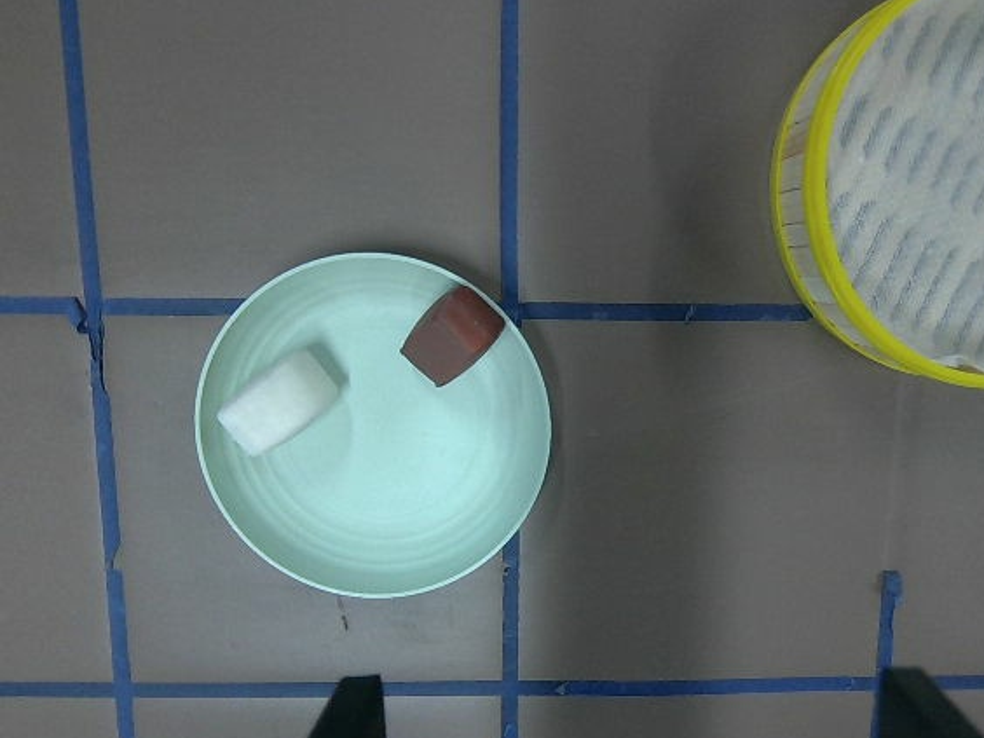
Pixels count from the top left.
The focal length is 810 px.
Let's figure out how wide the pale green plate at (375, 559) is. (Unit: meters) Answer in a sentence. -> The physical width of the pale green plate at (375, 559) comes out to 0.20 m.
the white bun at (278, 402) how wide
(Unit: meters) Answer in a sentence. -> Side to side, the width of the white bun at (278, 402) is about 0.04 m.
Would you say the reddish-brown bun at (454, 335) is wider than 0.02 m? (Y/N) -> Y
